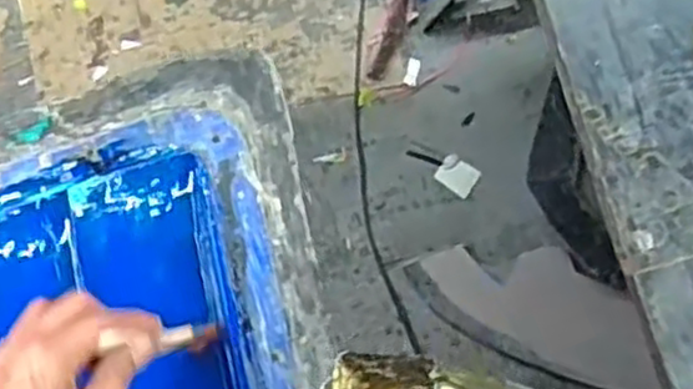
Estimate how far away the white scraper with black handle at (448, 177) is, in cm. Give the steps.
Edge pixels: (408, 149), (471, 194)
True size ~ 13.7 cm
Apparent size = sqrt((471 - 408)**2 + (194 - 149)**2) = 77 px
Focal length ~ 840 px
Depth = focal length * true size / apparent size = 840 * 13.7 / 77 = 149.5 cm
